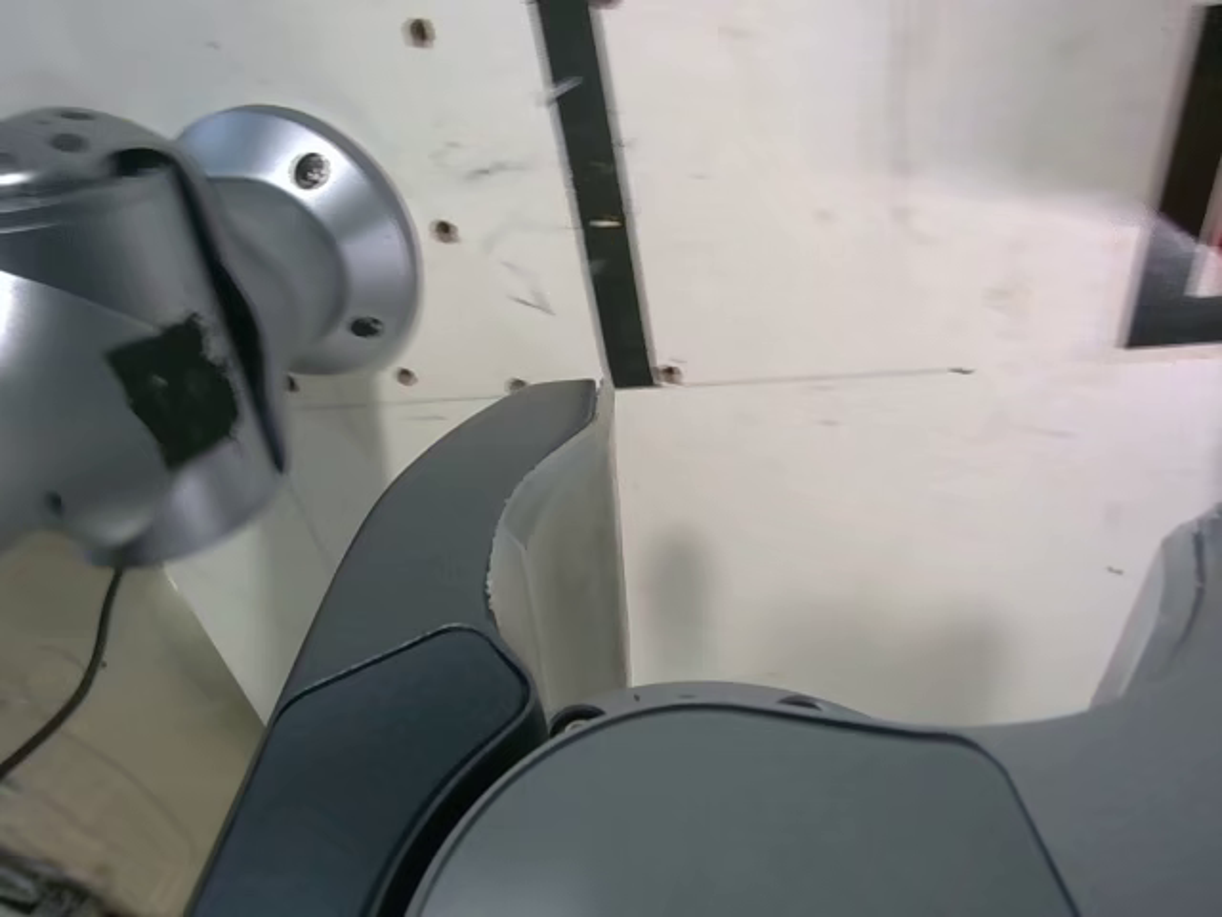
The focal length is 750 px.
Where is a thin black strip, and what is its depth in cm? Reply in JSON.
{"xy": [592, 180], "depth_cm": 26.6}
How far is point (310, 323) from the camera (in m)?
0.272
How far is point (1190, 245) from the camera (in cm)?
24.5
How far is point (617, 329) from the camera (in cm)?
29.8
